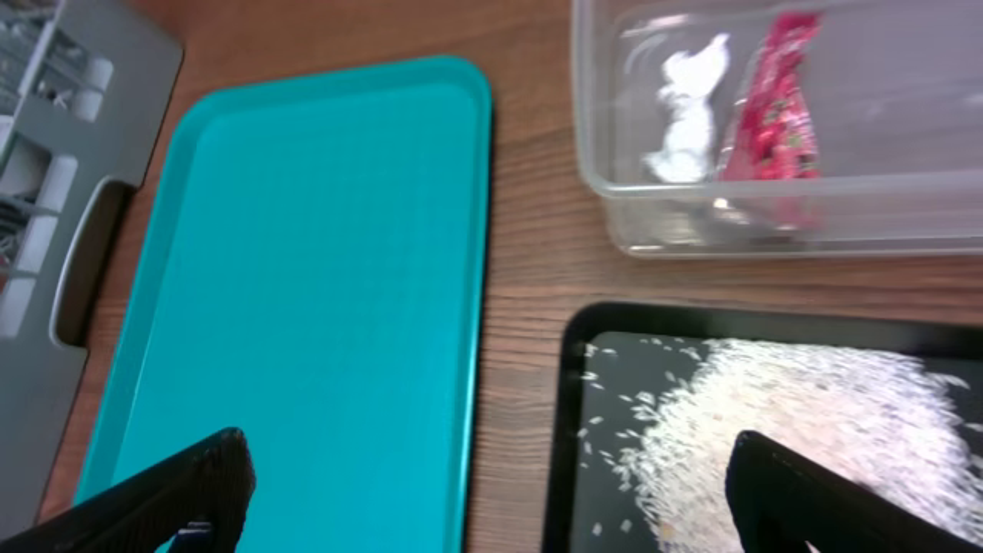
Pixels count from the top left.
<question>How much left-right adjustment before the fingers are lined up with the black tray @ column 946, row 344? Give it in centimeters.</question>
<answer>23.7 centimeters to the right.</answer>
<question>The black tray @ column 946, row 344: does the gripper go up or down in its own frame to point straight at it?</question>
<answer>Move the gripper down.</answer>
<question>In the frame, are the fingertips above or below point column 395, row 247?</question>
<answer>In the frame, the fingertips are below point column 395, row 247.</answer>
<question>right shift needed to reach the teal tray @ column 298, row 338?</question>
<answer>No</answer>
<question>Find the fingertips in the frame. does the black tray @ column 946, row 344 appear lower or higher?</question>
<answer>The black tray @ column 946, row 344 is higher in the frame.</answer>
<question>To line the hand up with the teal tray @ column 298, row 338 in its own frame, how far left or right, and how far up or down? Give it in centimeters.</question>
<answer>You'd move 14.2 centimeters to the left and 12.6 centimeters down.</answer>
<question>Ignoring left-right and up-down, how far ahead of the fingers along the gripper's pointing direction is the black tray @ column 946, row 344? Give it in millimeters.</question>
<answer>Looks like 148 millimeters.</answer>
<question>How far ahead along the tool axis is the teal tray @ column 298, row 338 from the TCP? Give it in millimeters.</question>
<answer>244 millimeters ahead.</answer>
